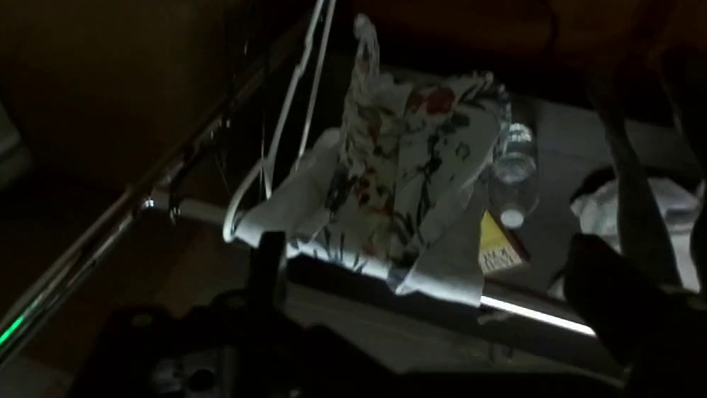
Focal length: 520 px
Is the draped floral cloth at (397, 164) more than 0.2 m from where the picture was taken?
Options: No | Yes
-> Yes
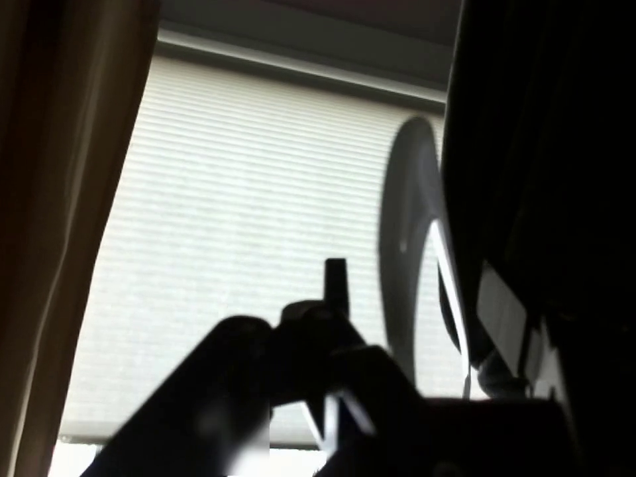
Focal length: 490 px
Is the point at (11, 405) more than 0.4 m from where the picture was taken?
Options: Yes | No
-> Yes
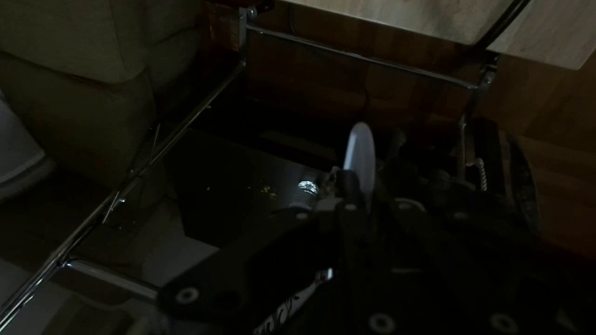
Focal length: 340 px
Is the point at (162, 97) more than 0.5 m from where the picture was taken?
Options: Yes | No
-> Yes
